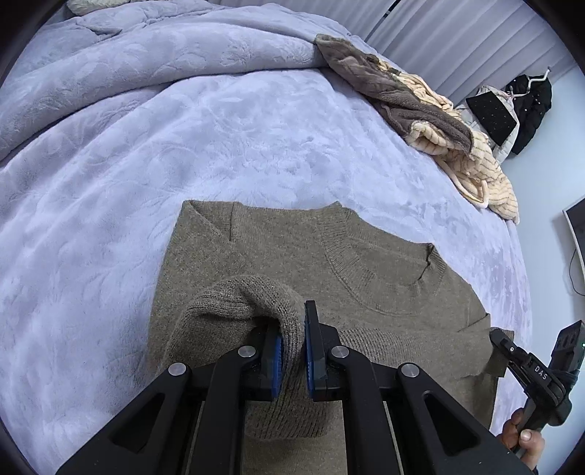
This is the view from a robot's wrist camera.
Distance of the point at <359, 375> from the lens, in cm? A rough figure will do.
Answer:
6
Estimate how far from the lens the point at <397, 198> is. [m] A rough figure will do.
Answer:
0.27
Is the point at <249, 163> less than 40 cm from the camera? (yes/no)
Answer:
Yes.
